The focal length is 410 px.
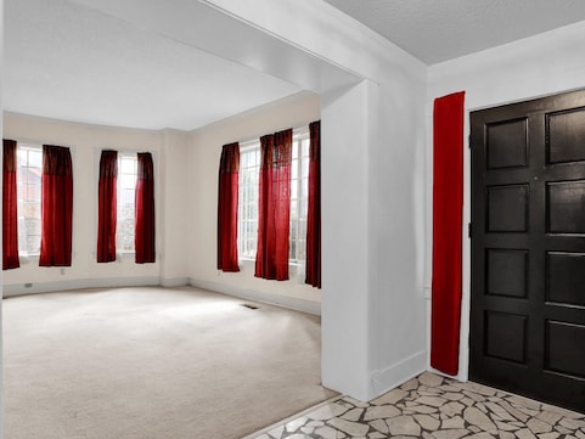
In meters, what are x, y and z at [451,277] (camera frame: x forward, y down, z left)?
(3.21, 0.47, -1.28)

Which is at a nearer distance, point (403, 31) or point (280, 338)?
point (403, 31)

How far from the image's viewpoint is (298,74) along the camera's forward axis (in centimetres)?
288

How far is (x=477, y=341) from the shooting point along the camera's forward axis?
3112 mm

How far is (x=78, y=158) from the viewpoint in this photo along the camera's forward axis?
24.1 feet

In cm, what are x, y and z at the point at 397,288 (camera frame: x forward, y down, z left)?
(313, 53, -81)

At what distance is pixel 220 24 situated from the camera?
7.27ft

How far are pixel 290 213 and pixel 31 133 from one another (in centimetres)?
460

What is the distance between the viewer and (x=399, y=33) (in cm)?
292

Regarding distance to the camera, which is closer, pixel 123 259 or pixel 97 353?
pixel 97 353

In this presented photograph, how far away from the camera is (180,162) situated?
7.81 metres

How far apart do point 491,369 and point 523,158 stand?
160 centimetres

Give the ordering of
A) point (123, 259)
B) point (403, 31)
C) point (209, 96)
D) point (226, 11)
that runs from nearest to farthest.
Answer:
1. point (226, 11)
2. point (403, 31)
3. point (209, 96)
4. point (123, 259)

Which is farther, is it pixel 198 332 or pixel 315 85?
pixel 198 332

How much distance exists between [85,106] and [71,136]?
135 centimetres

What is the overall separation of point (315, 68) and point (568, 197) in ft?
6.27

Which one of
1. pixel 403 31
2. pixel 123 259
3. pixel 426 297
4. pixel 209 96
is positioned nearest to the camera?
pixel 403 31

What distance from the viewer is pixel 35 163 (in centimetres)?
716

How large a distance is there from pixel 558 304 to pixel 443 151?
1.41 meters

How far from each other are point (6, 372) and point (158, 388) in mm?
1340

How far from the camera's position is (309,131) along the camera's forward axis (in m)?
5.17

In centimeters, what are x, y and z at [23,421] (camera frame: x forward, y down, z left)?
(262, 123, 163)

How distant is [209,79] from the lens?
16.1ft
